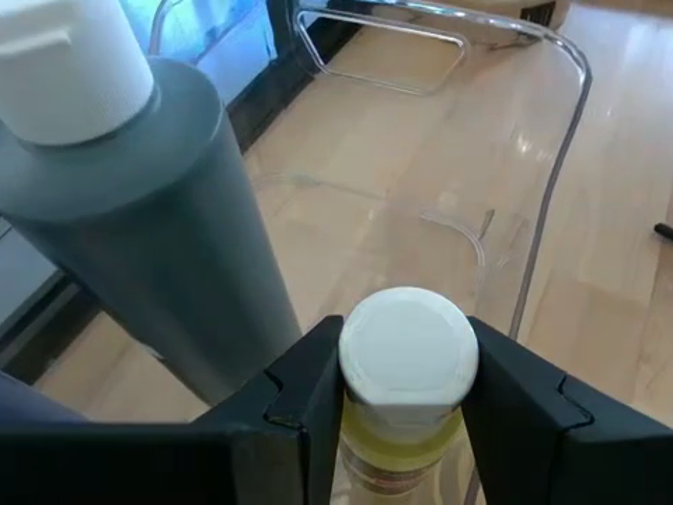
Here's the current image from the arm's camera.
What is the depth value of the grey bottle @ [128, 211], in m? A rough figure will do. about 0.08 m
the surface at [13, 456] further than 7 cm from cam no
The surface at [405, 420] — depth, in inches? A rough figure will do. about 3 in
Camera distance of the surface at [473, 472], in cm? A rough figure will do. about 17 cm
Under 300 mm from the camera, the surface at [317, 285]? yes
